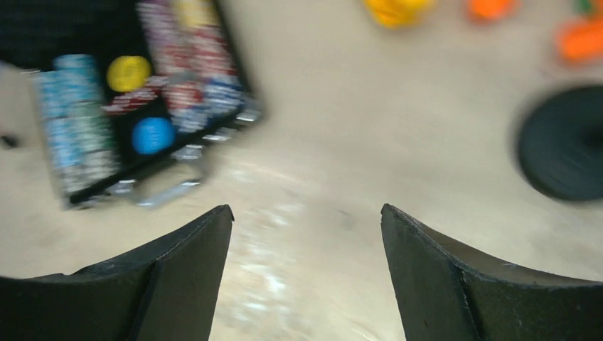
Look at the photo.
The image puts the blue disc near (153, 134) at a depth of 38.9 cm.
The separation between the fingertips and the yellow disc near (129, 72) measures 39.1 cm.
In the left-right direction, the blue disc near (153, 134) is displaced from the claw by 19.2 cm left.
